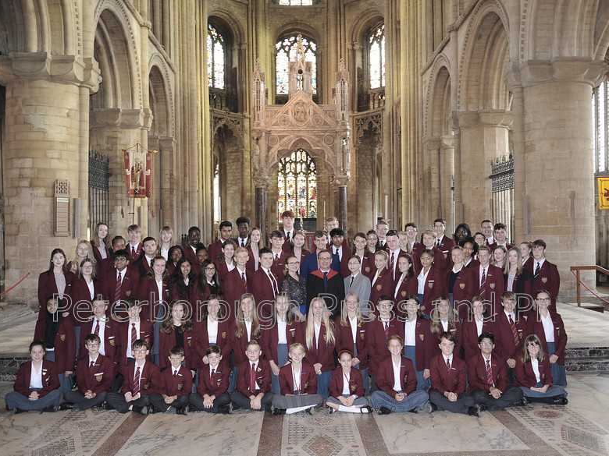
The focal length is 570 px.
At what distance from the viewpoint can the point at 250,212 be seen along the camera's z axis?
2829 centimetres

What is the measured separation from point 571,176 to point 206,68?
17333mm

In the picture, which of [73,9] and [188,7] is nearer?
[73,9]

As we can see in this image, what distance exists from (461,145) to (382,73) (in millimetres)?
15664

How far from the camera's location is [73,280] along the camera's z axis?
6342 mm

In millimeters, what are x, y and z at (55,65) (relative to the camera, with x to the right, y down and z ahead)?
(-4180, -2729, 9575)

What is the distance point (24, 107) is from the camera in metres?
9.56

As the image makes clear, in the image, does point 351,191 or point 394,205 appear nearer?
point 394,205

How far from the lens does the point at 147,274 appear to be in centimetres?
627

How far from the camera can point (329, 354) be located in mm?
5760

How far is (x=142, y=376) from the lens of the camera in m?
5.40

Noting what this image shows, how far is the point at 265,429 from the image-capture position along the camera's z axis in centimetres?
491

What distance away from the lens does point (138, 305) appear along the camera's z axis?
589 centimetres

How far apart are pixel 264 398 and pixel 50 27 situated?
24.9 ft

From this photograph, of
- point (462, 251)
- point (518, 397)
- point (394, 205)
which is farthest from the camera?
point (394, 205)

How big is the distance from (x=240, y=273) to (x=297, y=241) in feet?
2.80

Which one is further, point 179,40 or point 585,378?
point 179,40

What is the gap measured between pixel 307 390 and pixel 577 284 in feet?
21.8

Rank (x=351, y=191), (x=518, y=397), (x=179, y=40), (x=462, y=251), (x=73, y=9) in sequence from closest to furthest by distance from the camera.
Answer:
(x=518, y=397), (x=462, y=251), (x=73, y=9), (x=179, y=40), (x=351, y=191)

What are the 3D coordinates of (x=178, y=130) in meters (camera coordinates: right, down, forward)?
(-4.13, -3.19, 18.67)

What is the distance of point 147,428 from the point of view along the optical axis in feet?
16.2

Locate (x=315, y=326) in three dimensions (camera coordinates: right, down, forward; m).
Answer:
(0.10, 0.99, 5.69)

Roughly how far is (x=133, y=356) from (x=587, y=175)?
879cm
